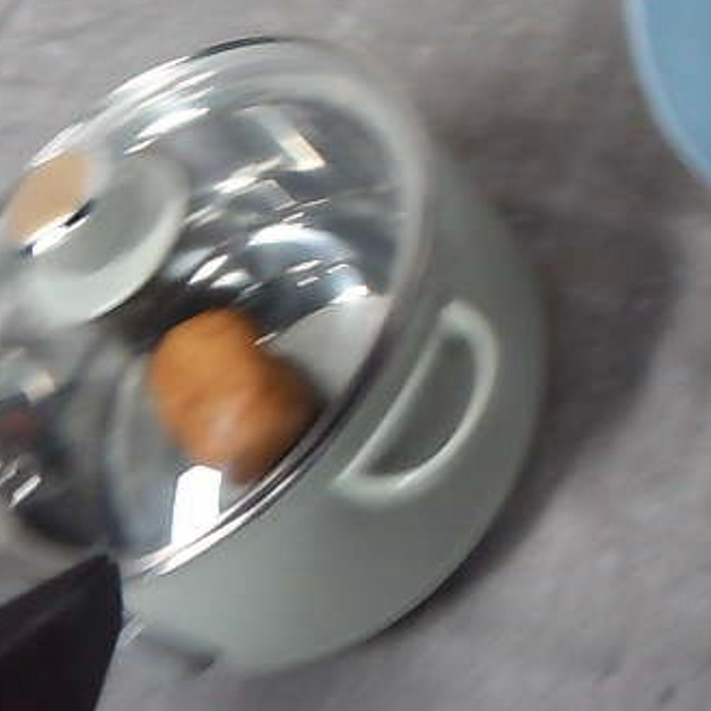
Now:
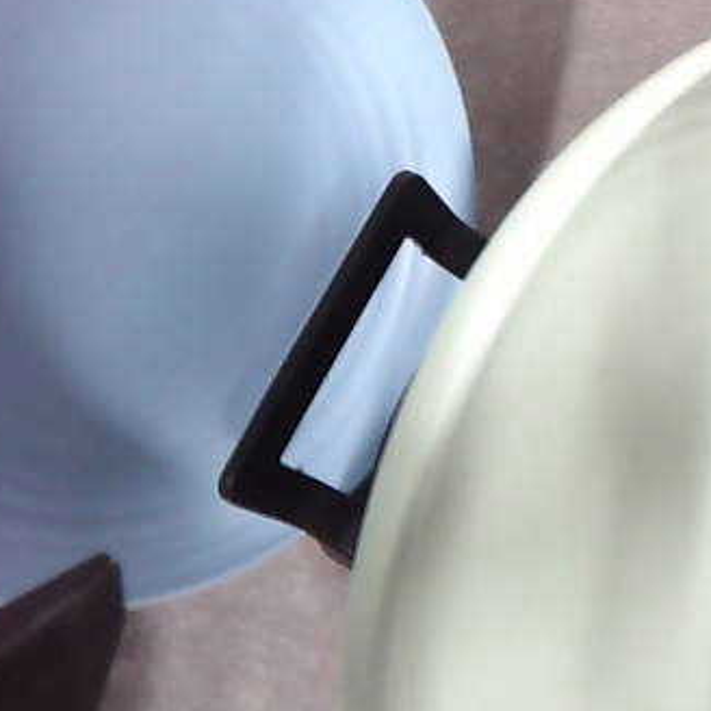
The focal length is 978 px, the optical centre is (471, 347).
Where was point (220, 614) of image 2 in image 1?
out of view
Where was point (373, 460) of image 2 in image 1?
out of view
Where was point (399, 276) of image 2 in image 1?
out of view
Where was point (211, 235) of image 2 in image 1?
out of view
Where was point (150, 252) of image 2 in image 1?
out of view
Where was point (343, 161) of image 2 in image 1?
out of view
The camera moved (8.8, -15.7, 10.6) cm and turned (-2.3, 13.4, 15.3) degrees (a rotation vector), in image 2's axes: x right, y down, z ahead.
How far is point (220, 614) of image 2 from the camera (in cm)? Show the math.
Match in image 1: out of view, so can't triangulate
Depth by eye ≈ 33.9 cm
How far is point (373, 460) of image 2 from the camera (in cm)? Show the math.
Match in image 1: out of view, so can't triangulate
Depth by eye ≈ 31.4 cm
